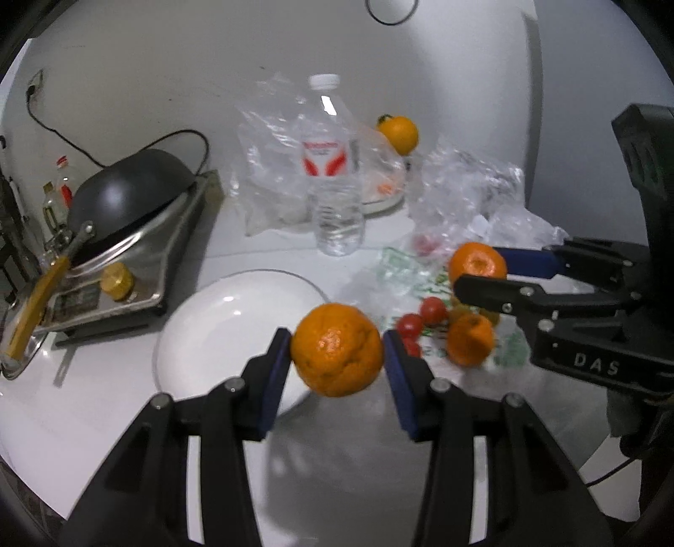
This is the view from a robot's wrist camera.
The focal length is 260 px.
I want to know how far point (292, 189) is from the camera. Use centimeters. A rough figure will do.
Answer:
About 32cm.
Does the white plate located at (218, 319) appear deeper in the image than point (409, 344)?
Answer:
yep
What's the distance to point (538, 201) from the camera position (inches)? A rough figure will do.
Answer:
Looks like 19in.
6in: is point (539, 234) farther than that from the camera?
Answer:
yep
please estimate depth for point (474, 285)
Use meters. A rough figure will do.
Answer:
Around 0.13m.
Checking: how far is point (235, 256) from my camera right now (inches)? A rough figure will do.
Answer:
The depth is 14in.
